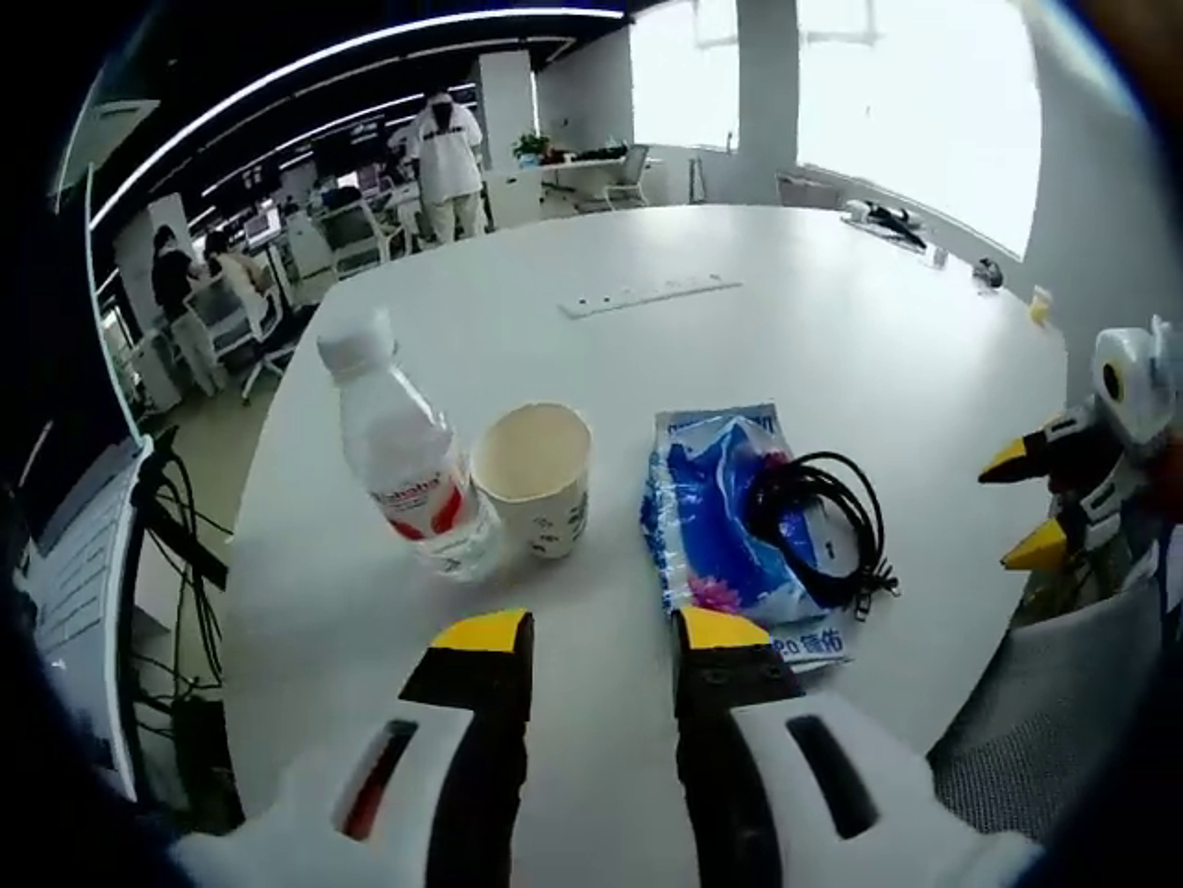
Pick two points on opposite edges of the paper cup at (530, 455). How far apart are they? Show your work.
Physical size ≈ 8.5 cm
Opposite edges: (526, 545), (533, 403)
Size in pixels = sqrt((533 - 526)^2 + (545 - 403)^2) = 142 px
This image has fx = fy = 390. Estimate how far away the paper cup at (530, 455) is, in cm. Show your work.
Depth = focal length * physical size / size in pixels = 390 * 8.5 / 142 = 23.3 cm
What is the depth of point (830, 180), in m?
1.927
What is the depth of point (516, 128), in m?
4.007
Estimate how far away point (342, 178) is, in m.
2.022
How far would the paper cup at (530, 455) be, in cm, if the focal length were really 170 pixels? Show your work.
Depth = focal length * physical size / size in pixels = 170 * 8.5 / 142 = 10.2 cm
